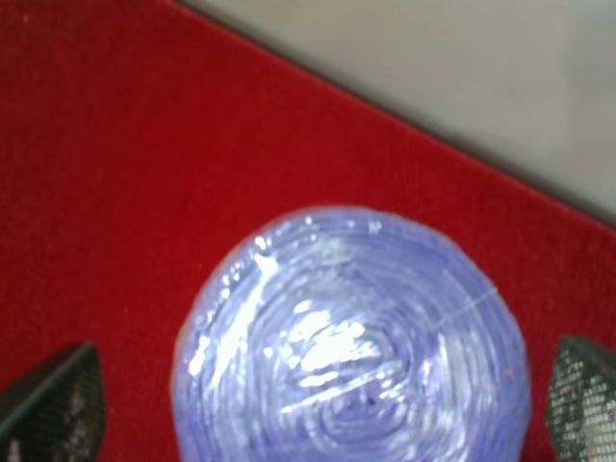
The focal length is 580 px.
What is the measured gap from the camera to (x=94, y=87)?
23.3 centimetres

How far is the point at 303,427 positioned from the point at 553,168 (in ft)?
0.623

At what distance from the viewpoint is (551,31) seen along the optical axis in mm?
185

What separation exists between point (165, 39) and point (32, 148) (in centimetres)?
6.9

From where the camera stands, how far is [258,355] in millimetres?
98

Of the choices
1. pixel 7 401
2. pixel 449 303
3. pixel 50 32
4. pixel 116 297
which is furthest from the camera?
pixel 50 32

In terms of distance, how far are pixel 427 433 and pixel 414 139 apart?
16.6 centimetres

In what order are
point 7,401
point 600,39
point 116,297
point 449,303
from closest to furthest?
point 7,401
point 449,303
point 600,39
point 116,297

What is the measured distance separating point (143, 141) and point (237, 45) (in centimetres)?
5.8

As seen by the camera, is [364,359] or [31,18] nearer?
[364,359]

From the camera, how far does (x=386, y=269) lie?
10.5cm

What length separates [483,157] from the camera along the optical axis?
25.3cm

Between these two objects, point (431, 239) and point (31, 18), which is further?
point (31, 18)

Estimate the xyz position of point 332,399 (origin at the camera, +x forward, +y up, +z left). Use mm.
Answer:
(96, -27, -4)

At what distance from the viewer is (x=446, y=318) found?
0.339ft

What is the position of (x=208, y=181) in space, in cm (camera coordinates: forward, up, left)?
(22.7, 2.0, 3.9)

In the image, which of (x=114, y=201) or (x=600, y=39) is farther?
(x=114, y=201)

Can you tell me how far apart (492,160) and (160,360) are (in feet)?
0.518

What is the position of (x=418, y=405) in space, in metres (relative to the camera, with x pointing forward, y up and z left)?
(0.098, -0.029, -0.018)

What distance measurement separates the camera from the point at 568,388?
0.105 m

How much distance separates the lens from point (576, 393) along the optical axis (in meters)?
0.102

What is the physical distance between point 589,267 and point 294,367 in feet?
0.595

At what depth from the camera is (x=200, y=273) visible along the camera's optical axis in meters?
0.216
